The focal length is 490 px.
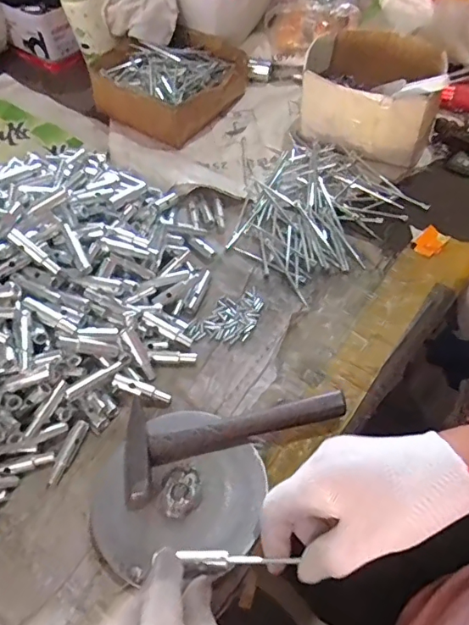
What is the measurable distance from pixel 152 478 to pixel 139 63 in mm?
513

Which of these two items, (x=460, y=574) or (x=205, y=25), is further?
(x=205, y=25)

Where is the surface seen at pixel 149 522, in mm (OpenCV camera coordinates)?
(-60, 150, 358)

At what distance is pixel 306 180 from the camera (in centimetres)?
57.2

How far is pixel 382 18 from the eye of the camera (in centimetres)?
71.1

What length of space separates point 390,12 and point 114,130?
0.44 meters

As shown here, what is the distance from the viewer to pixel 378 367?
429 millimetres

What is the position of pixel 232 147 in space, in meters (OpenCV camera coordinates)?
(-0.002, -0.214, 0.634)

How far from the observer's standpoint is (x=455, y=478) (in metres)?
0.30

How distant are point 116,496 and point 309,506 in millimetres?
146

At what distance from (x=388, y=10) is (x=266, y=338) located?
1.819 ft

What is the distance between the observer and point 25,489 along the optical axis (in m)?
0.39

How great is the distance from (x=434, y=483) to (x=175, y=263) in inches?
12.11

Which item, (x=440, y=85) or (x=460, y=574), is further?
(x=440, y=85)

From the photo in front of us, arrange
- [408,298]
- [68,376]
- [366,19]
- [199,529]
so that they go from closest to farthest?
[199,529] < [68,376] < [408,298] < [366,19]

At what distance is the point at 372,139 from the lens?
0.58 metres

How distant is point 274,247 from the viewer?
20.61 inches

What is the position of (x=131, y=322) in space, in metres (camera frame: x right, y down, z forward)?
(-0.089, 0.008, 0.431)

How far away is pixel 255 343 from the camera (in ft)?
1.51

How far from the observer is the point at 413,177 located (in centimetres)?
59.4

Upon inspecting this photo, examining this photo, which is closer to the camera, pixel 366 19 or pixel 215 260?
pixel 215 260

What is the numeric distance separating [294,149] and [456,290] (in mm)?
262

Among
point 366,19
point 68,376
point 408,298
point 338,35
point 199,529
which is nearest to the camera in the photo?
point 199,529
